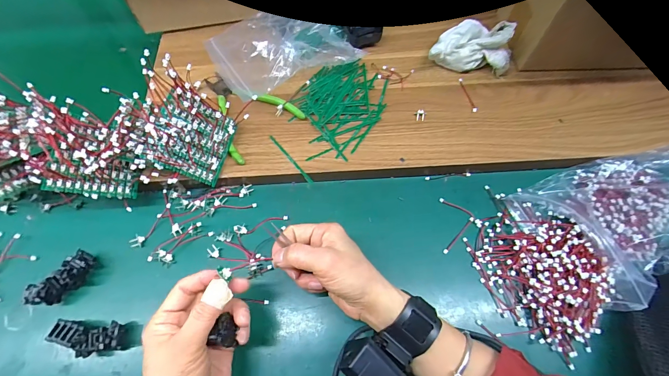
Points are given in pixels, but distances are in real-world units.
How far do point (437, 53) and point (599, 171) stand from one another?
0.247 m

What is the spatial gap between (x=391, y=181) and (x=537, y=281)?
0.627 ft

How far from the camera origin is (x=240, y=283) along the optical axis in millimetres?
273

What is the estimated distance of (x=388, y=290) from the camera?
284 mm

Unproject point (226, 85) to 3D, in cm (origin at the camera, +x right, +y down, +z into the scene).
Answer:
(-14.6, -13.8, 43.1)

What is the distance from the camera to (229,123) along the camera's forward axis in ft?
1.267

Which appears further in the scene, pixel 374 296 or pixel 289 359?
pixel 289 359

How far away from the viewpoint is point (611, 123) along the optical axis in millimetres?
430

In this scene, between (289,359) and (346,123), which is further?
(346,123)

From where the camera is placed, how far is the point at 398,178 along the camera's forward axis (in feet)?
1.343

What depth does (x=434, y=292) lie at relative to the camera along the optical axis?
35.7 cm

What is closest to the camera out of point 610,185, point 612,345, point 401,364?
point 401,364

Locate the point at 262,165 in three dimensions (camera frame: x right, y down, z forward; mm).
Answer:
(-88, -28, 389)

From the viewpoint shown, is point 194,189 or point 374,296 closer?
point 374,296

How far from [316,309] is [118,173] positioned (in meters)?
0.268

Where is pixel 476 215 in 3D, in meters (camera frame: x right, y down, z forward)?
(0.172, 0.033, 0.388)

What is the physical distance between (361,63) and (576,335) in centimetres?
40.9

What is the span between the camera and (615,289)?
345 mm

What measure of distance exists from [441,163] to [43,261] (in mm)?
484

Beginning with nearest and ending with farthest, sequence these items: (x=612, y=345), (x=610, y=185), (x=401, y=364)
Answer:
(x=401, y=364) < (x=612, y=345) < (x=610, y=185)

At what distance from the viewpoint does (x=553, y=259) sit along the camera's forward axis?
1.136 ft

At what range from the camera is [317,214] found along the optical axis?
0.394 meters

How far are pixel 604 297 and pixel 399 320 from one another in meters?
0.228
